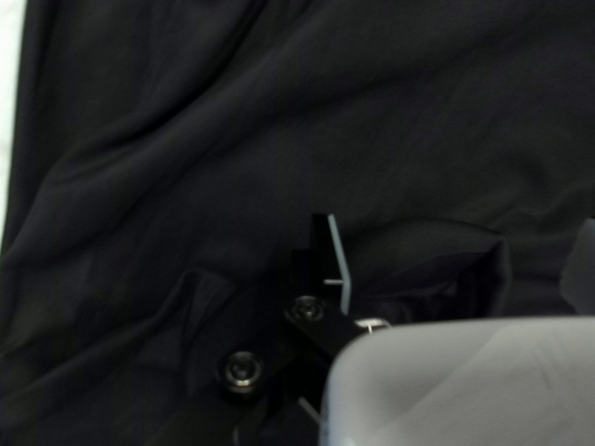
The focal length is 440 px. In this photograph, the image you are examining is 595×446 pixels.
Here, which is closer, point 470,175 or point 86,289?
point 86,289

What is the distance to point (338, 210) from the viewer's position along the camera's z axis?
0.737ft

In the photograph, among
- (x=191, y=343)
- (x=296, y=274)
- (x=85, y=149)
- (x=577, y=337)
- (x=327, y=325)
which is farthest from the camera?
(x=191, y=343)

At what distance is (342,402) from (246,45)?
14.7 cm

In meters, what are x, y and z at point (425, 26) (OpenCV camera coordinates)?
(0.058, -0.090, 0.204)

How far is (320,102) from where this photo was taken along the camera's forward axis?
0.20 m

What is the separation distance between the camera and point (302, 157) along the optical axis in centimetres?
20.4

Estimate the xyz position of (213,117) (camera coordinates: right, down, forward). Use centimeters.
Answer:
(-3.3, -4.1, 16.8)

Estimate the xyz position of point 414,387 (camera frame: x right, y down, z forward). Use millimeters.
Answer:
(19, 26, 71)

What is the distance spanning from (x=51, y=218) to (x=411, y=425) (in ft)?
0.46

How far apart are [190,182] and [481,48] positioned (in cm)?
16.5

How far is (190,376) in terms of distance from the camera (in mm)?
208

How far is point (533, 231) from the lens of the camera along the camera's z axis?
0.31 m

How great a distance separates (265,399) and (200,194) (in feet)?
0.36

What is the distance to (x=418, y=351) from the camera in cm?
7.7

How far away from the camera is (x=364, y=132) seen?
0.22 meters

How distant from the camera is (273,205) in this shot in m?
0.20

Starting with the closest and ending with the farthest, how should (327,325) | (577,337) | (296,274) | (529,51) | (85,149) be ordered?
(577,337), (327,325), (296,274), (85,149), (529,51)

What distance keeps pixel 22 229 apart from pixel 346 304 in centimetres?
12.0

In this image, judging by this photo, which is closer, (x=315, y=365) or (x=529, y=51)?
(x=315, y=365)

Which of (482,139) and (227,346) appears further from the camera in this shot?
(482,139)

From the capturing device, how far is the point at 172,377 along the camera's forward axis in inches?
8.18

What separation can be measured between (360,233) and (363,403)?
0.568 feet
